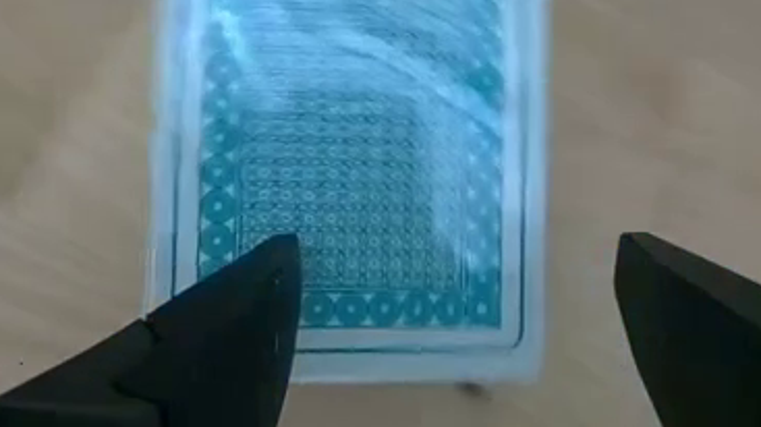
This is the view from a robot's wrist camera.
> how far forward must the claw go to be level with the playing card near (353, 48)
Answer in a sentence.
Ignoring sideways offset, the playing card near (353, 48) is ahead of the fingertips along the gripper's axis by 2.1 centimetres.
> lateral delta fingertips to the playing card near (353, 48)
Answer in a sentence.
Relative to the jaws, the side-to-side position of the playing card near (353, 48) is 1.7 centimetres left.
